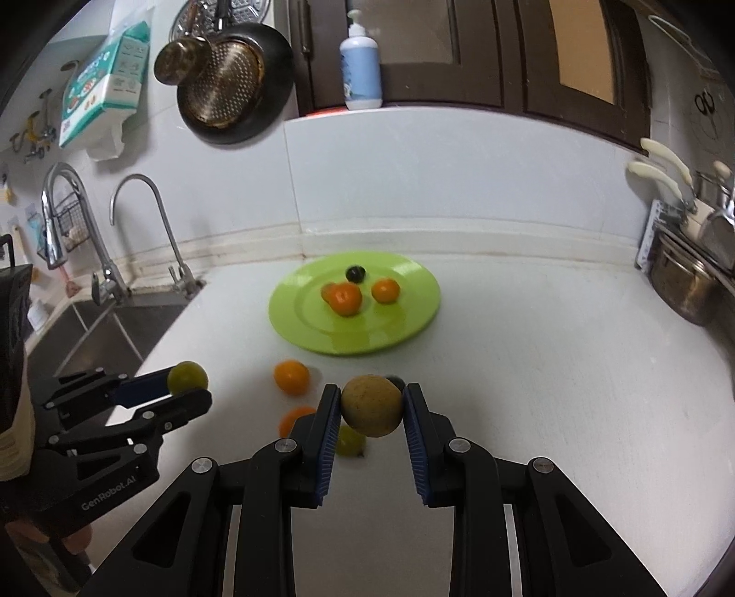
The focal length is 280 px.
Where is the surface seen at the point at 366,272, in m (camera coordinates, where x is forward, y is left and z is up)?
(0.415, 0.007, 0.064)

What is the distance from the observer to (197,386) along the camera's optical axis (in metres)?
0.147

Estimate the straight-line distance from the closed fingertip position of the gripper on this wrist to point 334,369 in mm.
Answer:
159

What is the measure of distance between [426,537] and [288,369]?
0.604 feet

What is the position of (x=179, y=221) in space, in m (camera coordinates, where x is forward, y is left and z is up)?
(0.471, 0.402, 0.197)

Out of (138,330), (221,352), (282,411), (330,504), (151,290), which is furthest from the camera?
(151,290)

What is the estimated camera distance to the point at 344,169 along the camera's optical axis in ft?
1.326

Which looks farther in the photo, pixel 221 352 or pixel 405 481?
pixel 221 352

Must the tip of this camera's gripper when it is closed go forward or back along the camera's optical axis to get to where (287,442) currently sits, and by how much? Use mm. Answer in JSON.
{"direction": "back", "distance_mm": 55}

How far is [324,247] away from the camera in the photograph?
1.572 ft

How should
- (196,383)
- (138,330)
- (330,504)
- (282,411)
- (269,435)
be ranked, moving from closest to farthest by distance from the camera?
(196,383) < (330,504) < (269,435) < (282,411) < (138,330)

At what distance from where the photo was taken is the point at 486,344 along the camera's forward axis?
0.292 m

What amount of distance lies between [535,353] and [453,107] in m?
0.410

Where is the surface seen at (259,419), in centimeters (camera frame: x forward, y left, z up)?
(23.7, 10.5, -9.7)

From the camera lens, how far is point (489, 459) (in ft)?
0.215

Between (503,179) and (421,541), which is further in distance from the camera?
(503,179)

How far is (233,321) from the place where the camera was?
36.1cm

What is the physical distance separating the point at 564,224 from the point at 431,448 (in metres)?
0.520

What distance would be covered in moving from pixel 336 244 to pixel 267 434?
1.114 ft

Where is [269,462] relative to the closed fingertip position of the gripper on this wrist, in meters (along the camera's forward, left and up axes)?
(-0.064, 0.028, -0.003)

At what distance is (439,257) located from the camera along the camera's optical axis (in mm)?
454

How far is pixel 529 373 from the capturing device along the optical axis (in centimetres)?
25.4

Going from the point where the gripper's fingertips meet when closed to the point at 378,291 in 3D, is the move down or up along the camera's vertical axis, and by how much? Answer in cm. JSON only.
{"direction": "up", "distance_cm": 6.6}

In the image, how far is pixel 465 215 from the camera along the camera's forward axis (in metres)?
0.435

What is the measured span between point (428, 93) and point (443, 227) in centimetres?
24.3

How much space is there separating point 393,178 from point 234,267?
0.338 m
